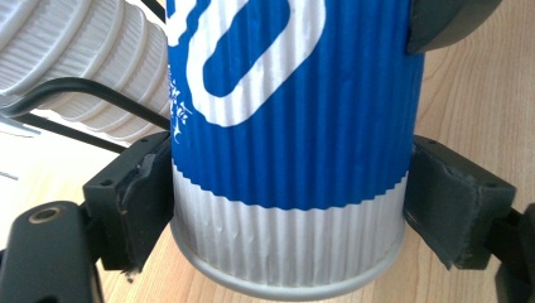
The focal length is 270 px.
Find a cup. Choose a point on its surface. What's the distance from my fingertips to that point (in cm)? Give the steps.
Where the fingertips would meet: pixel (291, 156), depth ≈ 11.2 cm
Cup: pixel (290, 126), depth ≈ 5.3 cm
Ahead = object depth − fingertip depth = 5.3 − 11.2 = -5.9 cm
Right of the fingertips ≈ -0.5 cm
Down from the fingertips ≈ -0.7 cm
Straight-line distance = √(ahead² + right² + down²) = √((-5.9)² + (-0.5)² + (-0.7)²) = 6.0 cm
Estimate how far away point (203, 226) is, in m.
0.066
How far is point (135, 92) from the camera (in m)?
0.148
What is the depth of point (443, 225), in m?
0.065
